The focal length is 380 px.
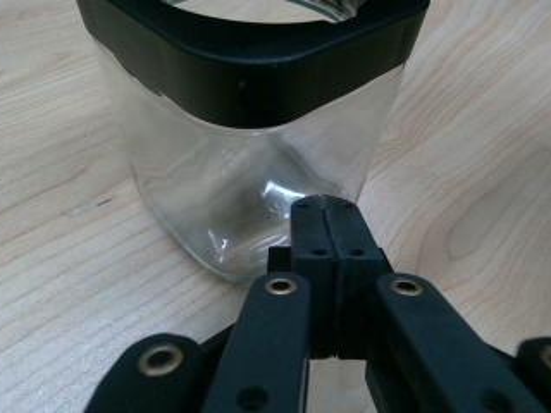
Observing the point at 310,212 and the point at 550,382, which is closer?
the point at 550,382

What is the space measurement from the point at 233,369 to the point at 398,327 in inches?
1.15

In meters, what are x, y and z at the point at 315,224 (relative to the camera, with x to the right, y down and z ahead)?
(0.012, 0.005, 0.108)

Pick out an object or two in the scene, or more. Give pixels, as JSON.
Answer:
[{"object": "glass wall", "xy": [247, 188]}]

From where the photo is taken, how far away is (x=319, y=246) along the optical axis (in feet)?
0.295

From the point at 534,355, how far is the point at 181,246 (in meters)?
0.181

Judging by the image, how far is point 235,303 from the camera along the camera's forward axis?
0.195 meters

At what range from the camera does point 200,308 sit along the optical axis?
187 millimetres

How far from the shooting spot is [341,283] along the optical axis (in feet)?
0.277

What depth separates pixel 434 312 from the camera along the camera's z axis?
0.067 metres

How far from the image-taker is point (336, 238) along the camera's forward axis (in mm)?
94

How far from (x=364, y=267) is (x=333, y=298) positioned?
0.010 m

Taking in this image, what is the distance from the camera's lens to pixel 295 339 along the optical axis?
0.199 ft

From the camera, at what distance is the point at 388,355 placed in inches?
2.89

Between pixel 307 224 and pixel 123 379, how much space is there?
65 mm

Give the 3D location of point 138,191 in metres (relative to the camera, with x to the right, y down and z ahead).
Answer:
(-0.083, -0.009, 0.228)

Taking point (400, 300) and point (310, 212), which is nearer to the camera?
point (400, 300)
